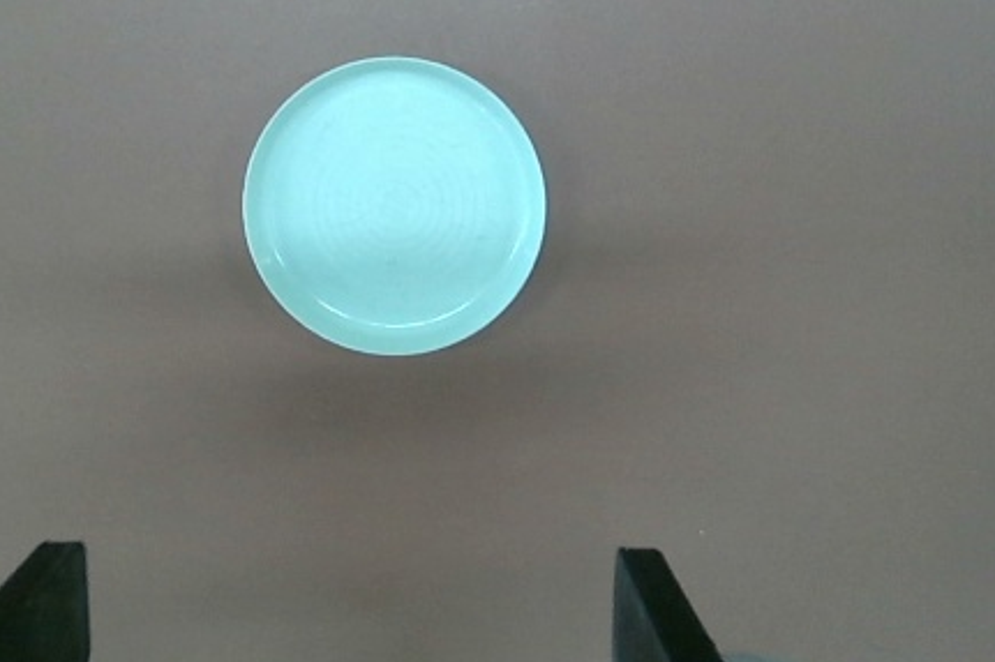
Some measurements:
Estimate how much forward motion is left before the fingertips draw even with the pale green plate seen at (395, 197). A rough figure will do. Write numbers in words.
forty centimetres
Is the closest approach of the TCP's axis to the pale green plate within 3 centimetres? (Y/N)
N
